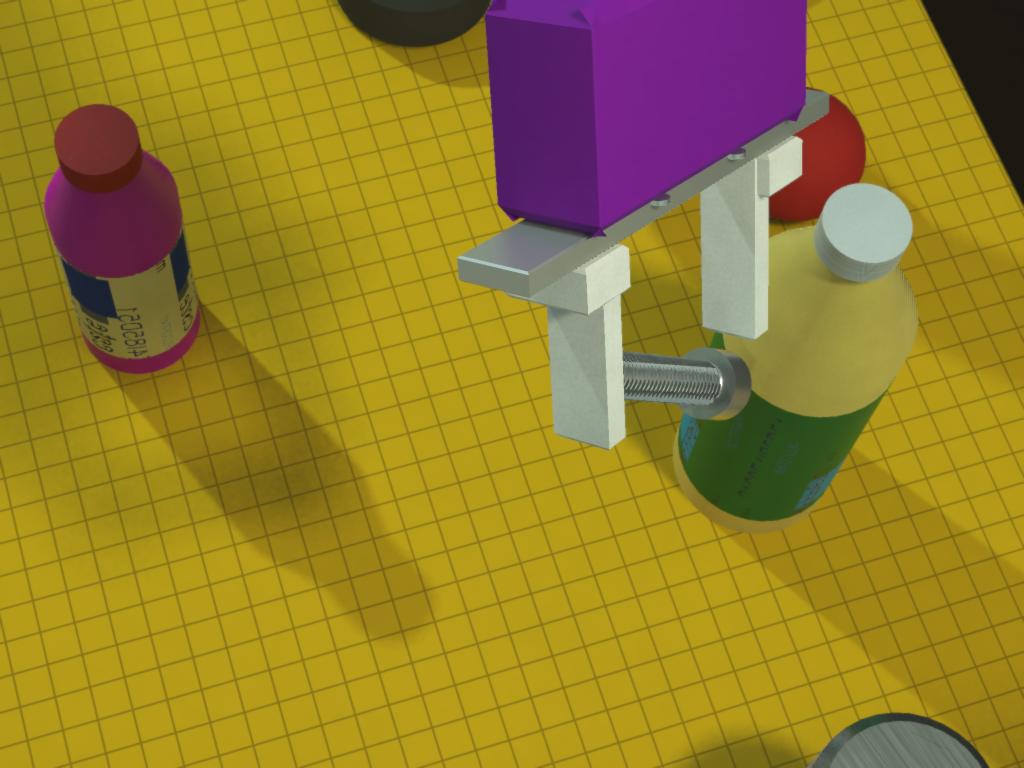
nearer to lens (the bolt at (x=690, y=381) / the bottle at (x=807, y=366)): the bolt
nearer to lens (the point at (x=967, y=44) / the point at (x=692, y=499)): the point at (x=692, y=499)
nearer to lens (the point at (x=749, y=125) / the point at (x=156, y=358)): the point at (x=749, y=125)
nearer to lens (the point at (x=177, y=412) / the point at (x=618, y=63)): the point at (x=618, y=63)
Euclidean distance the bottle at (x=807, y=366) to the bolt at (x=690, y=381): 0.19m
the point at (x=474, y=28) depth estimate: 0.87m
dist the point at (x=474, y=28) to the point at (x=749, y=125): 0.45m
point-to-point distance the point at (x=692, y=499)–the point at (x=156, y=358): 0.23m
